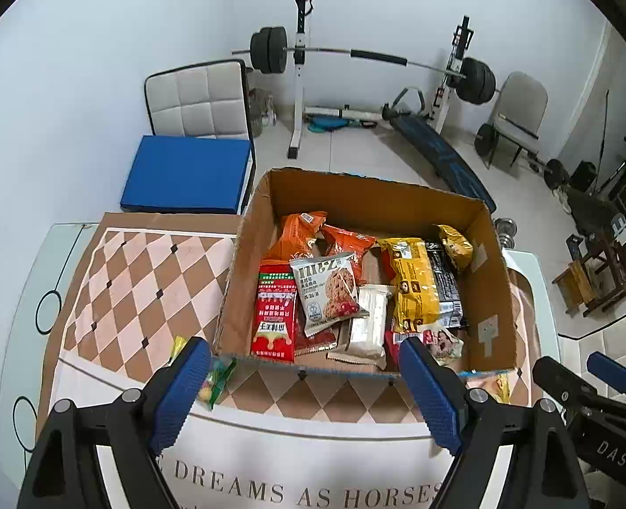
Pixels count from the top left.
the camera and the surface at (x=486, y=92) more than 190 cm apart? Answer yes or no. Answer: No
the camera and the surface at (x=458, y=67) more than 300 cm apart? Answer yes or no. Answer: No
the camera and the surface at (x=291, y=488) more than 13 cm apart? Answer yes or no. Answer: Yes
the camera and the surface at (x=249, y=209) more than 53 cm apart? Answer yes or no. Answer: No
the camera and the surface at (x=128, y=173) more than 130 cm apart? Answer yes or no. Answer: No
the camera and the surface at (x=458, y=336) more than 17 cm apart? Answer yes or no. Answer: Yes
